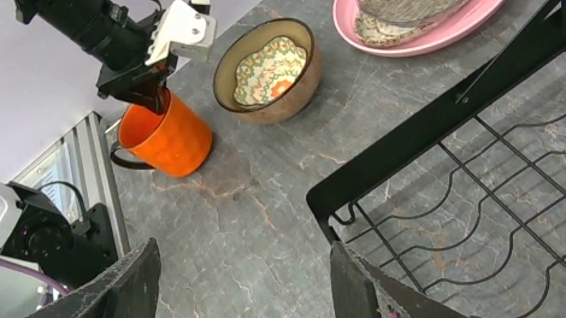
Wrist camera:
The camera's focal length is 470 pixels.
Prompt: In terms of the image's left and right, which way does the orange mug go to reach the brown bowl located at (296, 98)?
Response: right

Prompt: If the gripper were moved 70cm forward, would its fingertips stop short of the orange mug?
Response: no

